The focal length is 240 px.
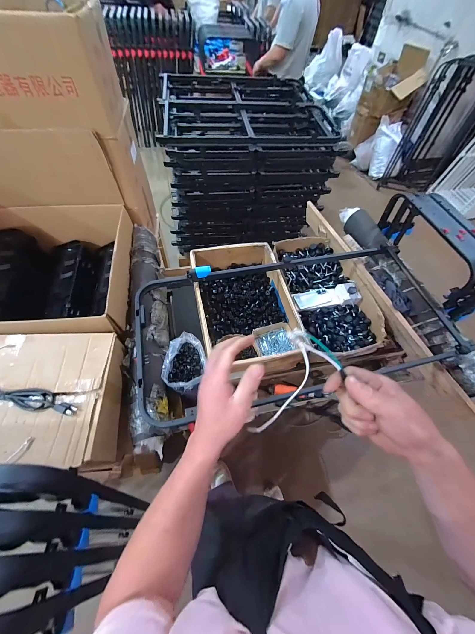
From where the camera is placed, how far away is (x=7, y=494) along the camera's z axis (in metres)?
0.42

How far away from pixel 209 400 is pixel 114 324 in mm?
528

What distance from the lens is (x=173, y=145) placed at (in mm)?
1287

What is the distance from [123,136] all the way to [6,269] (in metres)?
0.62

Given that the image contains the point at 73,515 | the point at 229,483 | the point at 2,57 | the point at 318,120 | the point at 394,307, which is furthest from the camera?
the point at 318,120

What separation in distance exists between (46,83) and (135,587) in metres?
1.10

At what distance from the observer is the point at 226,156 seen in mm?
1372

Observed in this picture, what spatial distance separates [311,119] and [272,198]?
703 millimetres

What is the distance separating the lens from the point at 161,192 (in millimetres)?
2428

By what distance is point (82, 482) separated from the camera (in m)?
0.56

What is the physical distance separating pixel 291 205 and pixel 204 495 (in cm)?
216.6

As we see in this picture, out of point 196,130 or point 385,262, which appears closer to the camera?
point 385,262

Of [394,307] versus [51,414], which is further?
[394,307]

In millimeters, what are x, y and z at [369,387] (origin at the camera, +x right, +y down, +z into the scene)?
(177, 94, 319)

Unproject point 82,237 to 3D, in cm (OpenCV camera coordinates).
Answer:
(-76.6, -39.1, 117.3)

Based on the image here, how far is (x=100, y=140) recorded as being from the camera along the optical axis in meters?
0.76

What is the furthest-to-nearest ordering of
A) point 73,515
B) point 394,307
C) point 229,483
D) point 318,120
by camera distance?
point 318,120 → point 229,483 → point 394,307 → point 73,515

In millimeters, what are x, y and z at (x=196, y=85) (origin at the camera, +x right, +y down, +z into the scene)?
(-329, -1833, 1889)

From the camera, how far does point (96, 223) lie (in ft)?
3.90

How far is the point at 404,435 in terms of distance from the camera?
0.947ft

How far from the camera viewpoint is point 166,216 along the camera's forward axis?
7.474ft

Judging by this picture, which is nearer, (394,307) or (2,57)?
(2,57)

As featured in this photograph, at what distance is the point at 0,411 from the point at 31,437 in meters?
0.12
